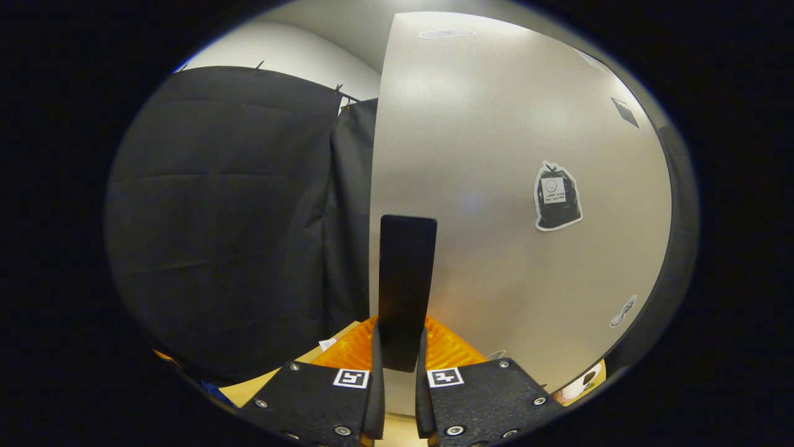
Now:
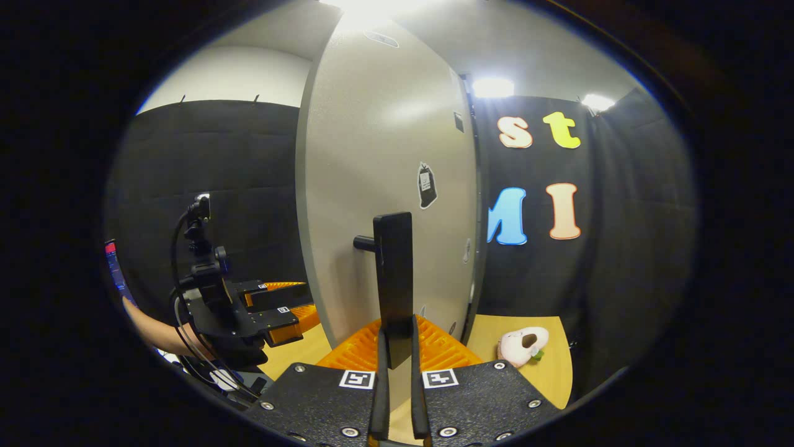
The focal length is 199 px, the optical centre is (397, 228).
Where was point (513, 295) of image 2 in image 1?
hidden
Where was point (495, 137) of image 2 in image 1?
hidden
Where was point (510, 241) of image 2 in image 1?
hidden
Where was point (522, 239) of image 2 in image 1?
hidden
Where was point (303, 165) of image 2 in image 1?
moved
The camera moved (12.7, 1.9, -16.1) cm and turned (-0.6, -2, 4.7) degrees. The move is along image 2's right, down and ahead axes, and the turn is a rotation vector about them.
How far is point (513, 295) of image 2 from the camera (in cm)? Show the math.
In image 1: hidden, so can't triangulate
Depth by eye ≈ 81.8 cm
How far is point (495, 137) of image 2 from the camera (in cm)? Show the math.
In image 1: hidden, so can't triangulate
Depth by eye ≈ 91.2 cm
